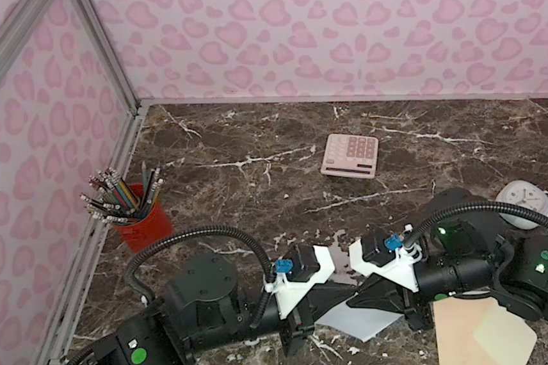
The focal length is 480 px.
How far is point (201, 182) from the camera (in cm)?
107.8
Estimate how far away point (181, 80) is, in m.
1.224
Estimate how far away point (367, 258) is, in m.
0.535
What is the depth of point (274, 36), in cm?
112.6
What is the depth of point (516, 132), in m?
1.162
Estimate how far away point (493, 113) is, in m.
1.203
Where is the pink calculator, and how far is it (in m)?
(349, 156), 1.093 m
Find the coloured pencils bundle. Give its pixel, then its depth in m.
(110, 198), 0.864 m
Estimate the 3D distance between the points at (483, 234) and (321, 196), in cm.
56.9
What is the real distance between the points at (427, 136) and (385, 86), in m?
0.183
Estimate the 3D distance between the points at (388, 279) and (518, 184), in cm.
58.2
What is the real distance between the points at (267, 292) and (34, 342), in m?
0.660
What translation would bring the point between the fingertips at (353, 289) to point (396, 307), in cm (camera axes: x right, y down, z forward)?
5.6, 2.3, 0.1
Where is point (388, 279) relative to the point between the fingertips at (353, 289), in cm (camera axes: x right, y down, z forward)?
3.9, -3.0, -6.0
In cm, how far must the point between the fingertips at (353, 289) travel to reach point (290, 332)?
11.1
